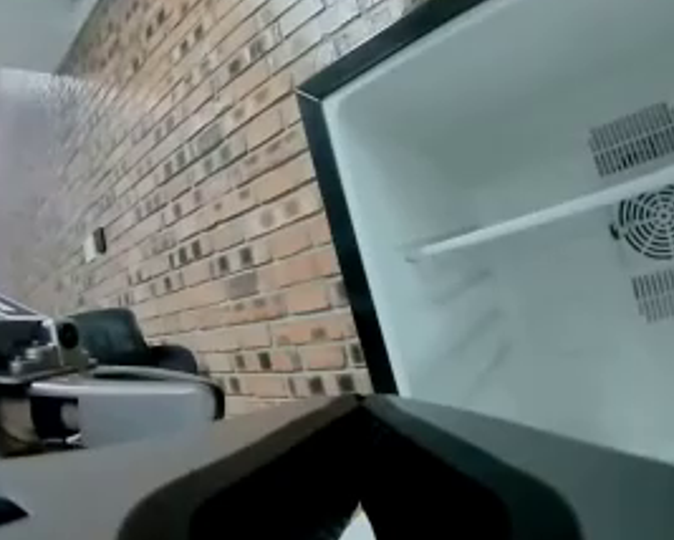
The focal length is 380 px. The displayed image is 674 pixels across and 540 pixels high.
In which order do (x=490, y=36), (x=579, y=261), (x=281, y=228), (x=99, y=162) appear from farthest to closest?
(x=99, y=162), (x=281, y=228), (x=579, y=261), (x=490, y=36)

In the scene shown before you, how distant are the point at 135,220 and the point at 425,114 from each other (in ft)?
3.702

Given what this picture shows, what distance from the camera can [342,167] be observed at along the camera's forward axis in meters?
0.238

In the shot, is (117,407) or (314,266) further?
(314,266)

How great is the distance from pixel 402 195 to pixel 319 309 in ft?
1.575

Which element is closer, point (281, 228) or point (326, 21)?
point (326, 21)

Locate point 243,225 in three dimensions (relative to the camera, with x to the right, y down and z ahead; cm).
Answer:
(-20.4, -9.3, 81.6)

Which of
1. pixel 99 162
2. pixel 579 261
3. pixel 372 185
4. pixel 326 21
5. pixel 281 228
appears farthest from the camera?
pixel 99 162

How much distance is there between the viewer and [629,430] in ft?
1.018

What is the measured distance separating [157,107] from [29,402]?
1015 mm

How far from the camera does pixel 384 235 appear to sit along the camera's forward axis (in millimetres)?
250

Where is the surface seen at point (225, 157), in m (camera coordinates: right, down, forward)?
(-0.254, -0.248, 0.818)

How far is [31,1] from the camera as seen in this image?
4.087ft

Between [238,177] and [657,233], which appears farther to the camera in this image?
[238,177]

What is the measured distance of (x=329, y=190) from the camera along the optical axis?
0.247m

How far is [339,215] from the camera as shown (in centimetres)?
24.5

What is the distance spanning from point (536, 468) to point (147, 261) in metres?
1.223

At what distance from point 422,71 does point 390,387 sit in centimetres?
20.2

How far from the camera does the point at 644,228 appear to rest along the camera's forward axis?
0.897ft

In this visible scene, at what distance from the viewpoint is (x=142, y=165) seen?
3.487 feet

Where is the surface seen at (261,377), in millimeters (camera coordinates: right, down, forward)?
(-173, 247, 873)

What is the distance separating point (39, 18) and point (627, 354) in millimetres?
2287

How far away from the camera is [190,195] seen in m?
0.923
